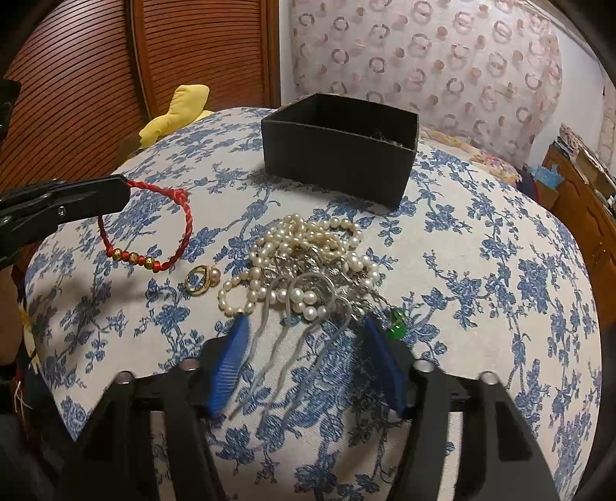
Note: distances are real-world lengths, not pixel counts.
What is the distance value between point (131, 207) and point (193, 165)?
0.291ft

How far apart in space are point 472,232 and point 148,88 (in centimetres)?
94.9

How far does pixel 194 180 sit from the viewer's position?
218 mm

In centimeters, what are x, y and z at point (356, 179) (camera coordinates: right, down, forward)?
(4.1, -6.6, 18.2)

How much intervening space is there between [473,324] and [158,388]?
0.567 ft

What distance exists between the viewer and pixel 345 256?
139 mm

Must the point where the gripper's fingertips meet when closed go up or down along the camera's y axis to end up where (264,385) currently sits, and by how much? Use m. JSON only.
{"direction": "down", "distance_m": 0.026}

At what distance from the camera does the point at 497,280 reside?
14.2 cm

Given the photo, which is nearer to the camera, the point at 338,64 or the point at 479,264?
the point at 479,264

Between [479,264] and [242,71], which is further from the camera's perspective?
[242,71]

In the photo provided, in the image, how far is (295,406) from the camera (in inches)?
3.92

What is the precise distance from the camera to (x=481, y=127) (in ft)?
4.255

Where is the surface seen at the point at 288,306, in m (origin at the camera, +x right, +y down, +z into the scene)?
(-0.010, 0.025, 0.129)

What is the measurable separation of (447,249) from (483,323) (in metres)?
0.064

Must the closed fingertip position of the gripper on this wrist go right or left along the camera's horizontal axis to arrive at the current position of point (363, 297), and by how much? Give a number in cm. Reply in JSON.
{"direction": "right", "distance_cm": 3.0}

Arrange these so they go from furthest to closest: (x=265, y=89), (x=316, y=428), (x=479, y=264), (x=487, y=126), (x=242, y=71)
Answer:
(x=487, y=126), (x=265, y=89), (x=242, y=71), (x=479, y=264), (x=316, y=428)

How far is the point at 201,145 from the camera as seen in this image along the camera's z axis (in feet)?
0.903

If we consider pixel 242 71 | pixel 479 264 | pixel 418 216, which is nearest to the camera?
pixel 479 264

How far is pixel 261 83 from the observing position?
100.4cm

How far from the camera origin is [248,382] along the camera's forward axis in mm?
107

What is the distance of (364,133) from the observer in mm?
255

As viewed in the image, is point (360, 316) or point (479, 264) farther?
point (479, 264)

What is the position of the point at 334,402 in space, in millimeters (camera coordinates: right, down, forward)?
(14, 70, 101)

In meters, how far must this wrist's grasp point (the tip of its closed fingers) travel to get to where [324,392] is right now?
0.039

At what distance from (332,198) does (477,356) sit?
164 millimetres

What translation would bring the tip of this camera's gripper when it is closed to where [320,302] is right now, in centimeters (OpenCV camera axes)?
(0.6, -1.3, 0.0)

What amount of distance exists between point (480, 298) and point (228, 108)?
1.180 m
